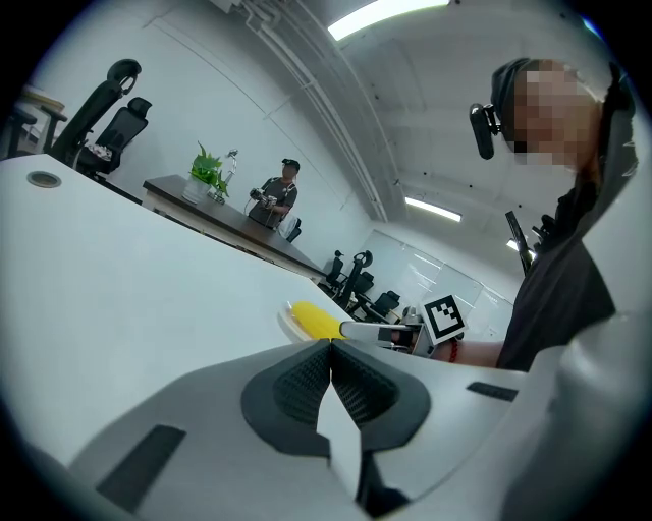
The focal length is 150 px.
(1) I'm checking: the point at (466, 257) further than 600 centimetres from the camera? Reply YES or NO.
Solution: NO
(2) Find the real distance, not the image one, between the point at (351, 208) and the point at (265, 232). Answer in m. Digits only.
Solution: 3.197
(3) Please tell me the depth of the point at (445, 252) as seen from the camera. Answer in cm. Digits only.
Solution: 320.0
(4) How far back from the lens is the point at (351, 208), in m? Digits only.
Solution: 3.903
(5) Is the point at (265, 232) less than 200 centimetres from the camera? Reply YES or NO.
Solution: YES
